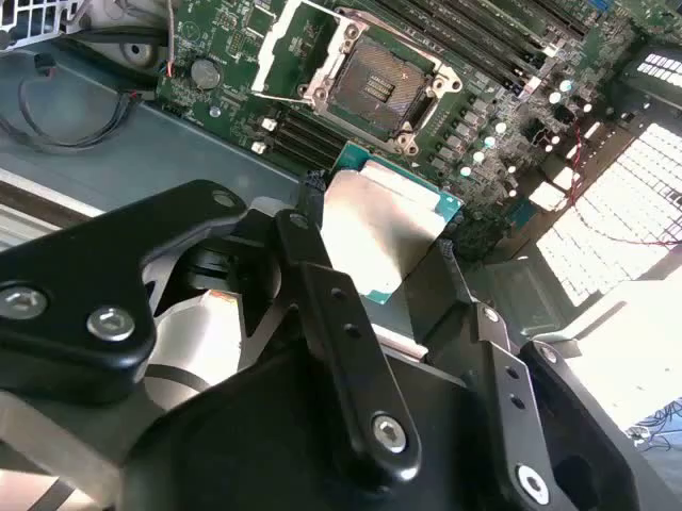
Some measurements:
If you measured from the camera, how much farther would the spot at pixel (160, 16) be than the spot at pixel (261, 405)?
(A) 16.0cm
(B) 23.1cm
(B)
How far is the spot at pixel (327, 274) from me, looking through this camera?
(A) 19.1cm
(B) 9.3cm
(B)
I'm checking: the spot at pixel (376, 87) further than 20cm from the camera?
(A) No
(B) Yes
(B)
